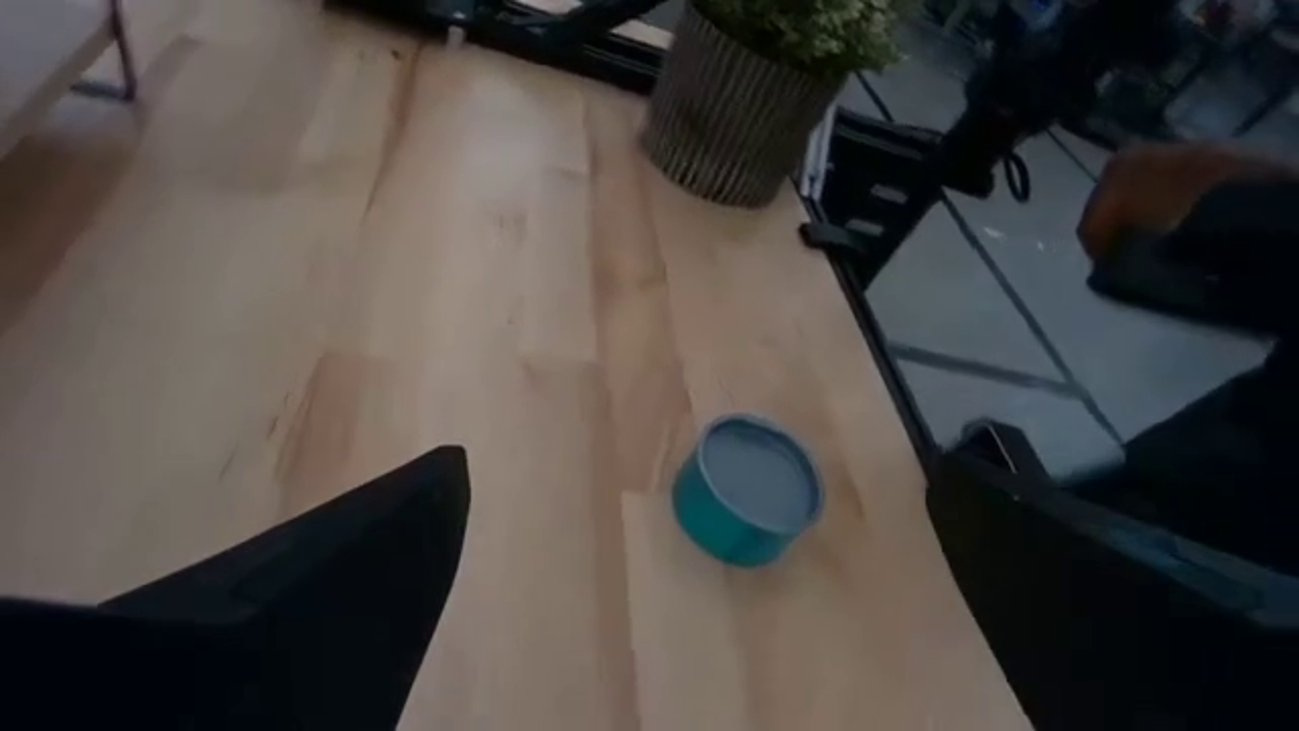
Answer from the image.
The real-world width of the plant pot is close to 12.1 cm.
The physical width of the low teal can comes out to 6.9 cm.
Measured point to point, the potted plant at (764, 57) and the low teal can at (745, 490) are 29.7 cm apart.
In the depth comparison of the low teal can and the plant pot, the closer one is the low teal can.
